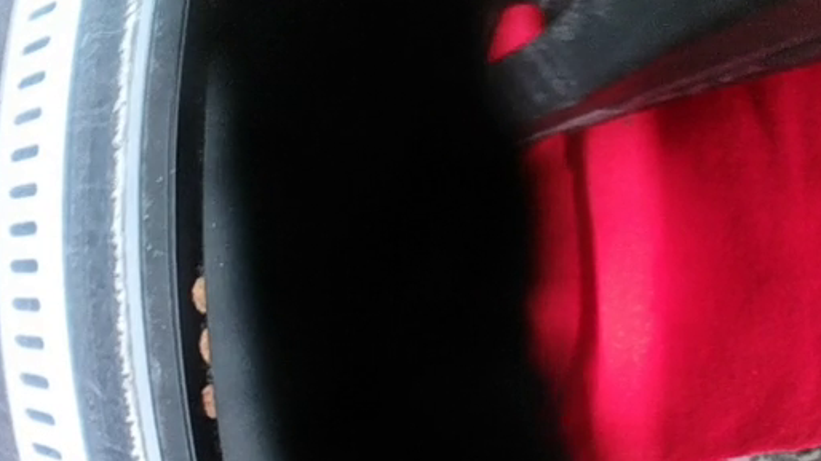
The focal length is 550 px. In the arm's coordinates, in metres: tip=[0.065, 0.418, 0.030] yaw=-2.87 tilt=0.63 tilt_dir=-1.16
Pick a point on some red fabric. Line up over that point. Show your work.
Red fabric: pixel (778, 254)
Going straight down, the gripper lands at: (507, 403)
Offset right in the image ≈ 0.049 m
Offset up in the image ≈ 0.028 m
Image right, in the arm's axes = (cos(yaw), sin(yaw)) = (cos(-2.87), sin(-2.87)) = (-0.963, -0.268)
Image up, in the arm's axes = (-sin(yaw), cos(yaw)) = (0.268, -0.963)
Move = offset right × image right + offset up × image up = 0.049 × (-0.963, -0.268) + 0.028 × (0.268, -0.963) = (-0.040, -0.040) m
Goal = tip + move = (0.065, 0.418) + (-0.040, -0.040) = (0.025, 0.378) m
Distance to move = √((-0.040)² + (-0.040)²) = 0.057 m
Already lined up (within 0.02 m)? 0.057 ≥ 0.02, so no
